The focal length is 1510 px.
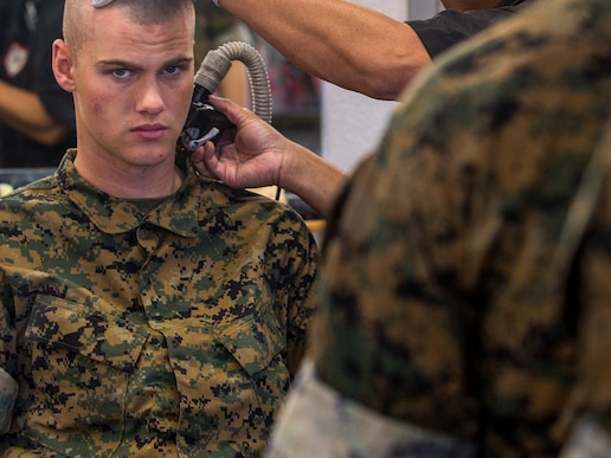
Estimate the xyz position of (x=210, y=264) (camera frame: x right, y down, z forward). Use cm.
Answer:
(-15, 6, 246)

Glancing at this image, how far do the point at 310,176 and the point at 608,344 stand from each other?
1624 mm

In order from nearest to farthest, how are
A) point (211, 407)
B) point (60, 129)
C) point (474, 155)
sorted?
point (474, 155), point (211, 407), point (60, 129)

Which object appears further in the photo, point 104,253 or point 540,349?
point 104,253

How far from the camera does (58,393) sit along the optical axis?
231cm

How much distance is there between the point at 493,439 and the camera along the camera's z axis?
114 centimetres

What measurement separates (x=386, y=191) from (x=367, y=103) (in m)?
2.68

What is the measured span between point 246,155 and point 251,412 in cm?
44

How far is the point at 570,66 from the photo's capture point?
104 centimetres

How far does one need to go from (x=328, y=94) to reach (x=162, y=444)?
5.51 ft

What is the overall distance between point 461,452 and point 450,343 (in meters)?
0.10

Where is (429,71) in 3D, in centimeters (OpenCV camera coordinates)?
(9, -11, 109)

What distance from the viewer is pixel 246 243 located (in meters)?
2.47

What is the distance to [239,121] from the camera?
2.50 meters

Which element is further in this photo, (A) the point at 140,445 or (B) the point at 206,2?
(B) the point at 206,2

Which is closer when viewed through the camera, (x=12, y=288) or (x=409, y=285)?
(x=409, y=285)

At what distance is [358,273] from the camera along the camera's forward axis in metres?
1.06

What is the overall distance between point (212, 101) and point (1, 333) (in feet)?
1.72

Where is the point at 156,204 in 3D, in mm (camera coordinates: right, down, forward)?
(-242, -41, 2481)

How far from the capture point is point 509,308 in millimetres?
1068

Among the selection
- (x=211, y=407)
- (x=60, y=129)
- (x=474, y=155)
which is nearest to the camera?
(x=474, y=155)

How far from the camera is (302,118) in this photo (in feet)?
13.5

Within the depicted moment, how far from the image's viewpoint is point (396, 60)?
238 centimetres
